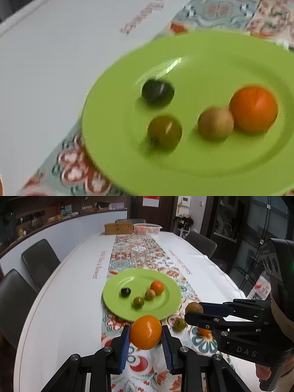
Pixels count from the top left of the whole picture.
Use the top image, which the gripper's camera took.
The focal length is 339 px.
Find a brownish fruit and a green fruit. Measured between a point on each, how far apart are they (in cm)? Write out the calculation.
Brownish fruit: at (215, 123), depth ≈ 25.6 cm
Green fruit: at (164, 131), depth ≈ 25.9 cm
Offset across the image ≈ 4.0 cm
Depth offset = 25.9 - 25.6 = 0.3 cm
Straight-line distance = √(offset across the image² + depth offset²) = √(4.0² + 0.3²) = 4.0 cm
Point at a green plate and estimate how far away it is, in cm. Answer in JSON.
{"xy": [210, 179], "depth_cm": 23.7}
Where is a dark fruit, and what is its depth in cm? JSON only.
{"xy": [158, 93], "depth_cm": 29.5}
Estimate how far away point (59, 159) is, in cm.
29.3
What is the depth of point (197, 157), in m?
0.26
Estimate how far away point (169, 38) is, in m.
0.36
